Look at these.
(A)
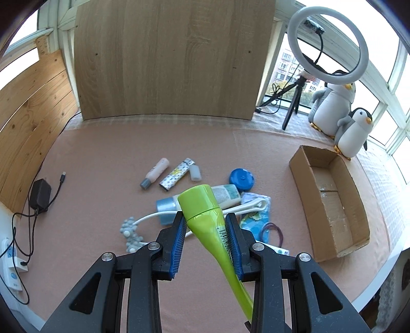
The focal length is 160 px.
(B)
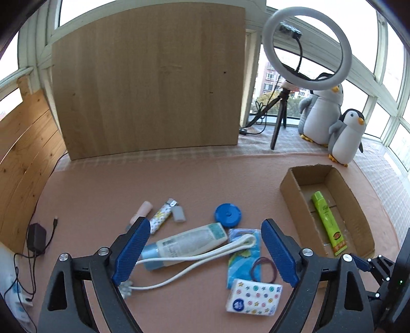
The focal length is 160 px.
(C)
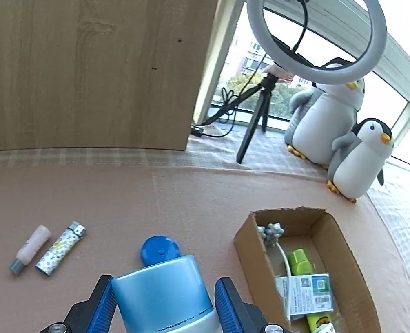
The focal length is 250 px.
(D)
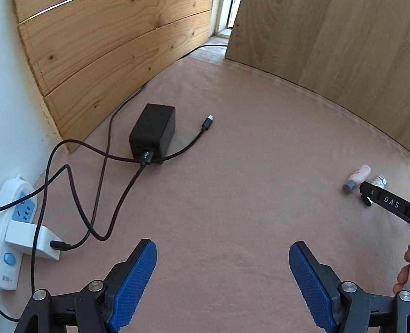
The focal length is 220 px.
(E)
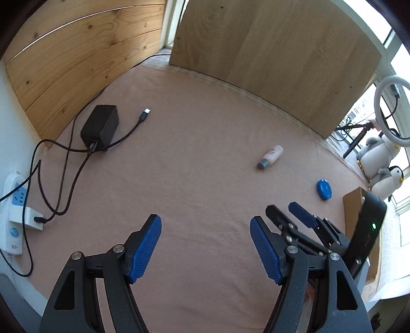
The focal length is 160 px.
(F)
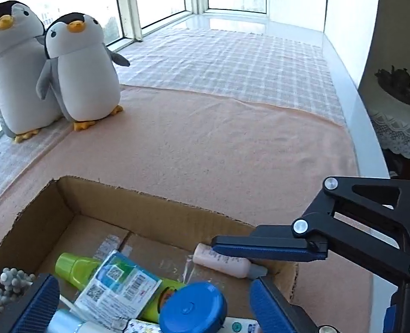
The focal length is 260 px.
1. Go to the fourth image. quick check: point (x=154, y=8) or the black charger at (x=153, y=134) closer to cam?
The black charger at (x=153, y=134).
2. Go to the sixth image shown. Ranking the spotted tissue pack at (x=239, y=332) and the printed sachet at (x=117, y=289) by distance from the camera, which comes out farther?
The printed sachet.
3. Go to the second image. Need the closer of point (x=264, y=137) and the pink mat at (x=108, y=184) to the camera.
The pink mat at (x=108, y=184).
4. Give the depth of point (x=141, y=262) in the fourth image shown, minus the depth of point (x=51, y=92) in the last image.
-34.1 centimeters.
